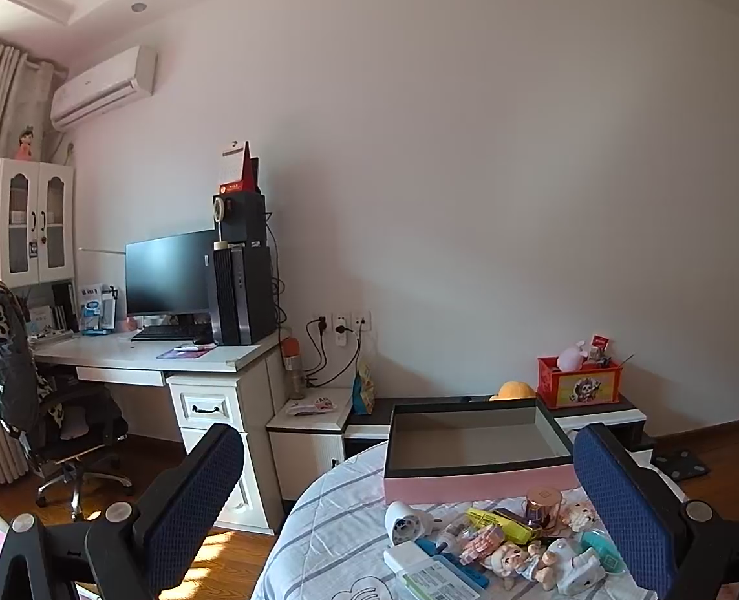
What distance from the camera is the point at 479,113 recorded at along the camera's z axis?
60.57 inches

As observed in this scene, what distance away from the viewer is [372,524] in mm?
451

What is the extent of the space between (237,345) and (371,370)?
23.20 inches

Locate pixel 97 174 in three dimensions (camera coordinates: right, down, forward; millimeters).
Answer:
(-1604, -737, 1852)

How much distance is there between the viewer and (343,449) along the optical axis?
1.360m

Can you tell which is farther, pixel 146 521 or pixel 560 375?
pixel 560 375

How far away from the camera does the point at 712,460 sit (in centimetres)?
129.4

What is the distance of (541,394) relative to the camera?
155.8 centimetres

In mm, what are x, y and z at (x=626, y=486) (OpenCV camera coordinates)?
(59, 43, 71)

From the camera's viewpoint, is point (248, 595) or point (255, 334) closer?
point (248, 595)

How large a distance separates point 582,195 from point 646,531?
1756 mm

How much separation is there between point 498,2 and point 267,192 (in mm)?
1442

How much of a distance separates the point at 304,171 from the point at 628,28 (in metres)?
1.811

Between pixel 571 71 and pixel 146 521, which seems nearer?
pixel 146 521

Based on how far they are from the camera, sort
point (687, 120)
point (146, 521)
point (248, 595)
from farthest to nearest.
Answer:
point (687, 120)
point (248, 595)
point (146, 521)

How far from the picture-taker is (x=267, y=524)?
4.264 feet

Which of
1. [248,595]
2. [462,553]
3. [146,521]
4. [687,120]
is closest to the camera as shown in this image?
[146,521]

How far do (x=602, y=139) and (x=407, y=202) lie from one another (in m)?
0.947

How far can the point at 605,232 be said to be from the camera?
150.5cm

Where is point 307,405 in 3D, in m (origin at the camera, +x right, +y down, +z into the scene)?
(-0.242, 0.402, 1.480)

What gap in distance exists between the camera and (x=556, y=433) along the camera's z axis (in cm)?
55.9

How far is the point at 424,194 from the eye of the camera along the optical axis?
1606 mm

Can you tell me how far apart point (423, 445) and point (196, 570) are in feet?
3.628
